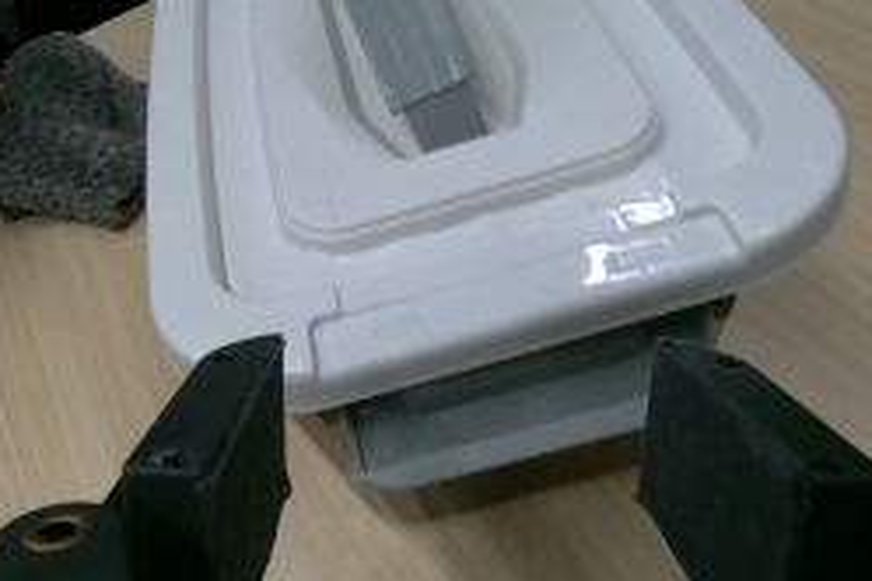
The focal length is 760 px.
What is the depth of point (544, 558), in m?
0.260
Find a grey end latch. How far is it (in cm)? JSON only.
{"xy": [527, 418], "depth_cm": 17.5}
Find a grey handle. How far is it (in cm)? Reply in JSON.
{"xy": [404, 22], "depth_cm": 21.5}
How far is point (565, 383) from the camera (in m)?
0.178
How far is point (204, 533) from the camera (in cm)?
7.1
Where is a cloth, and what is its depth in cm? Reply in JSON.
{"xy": [36, 134], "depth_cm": 42.1}
